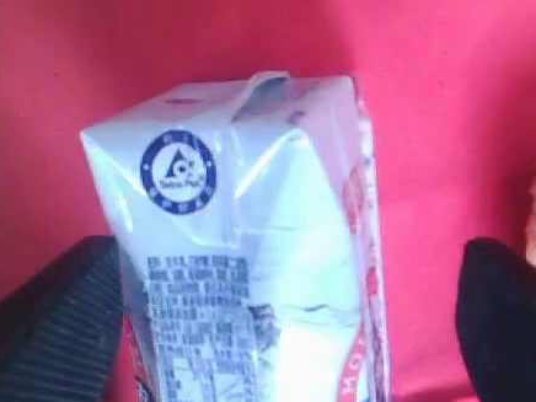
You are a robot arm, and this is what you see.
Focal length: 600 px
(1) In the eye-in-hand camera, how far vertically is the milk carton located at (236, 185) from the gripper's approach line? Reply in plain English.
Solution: Approximately 0.028 m up.
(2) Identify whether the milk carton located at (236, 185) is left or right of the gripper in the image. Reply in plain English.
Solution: That's left.
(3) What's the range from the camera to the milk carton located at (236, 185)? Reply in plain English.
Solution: It's 0.099 m away.
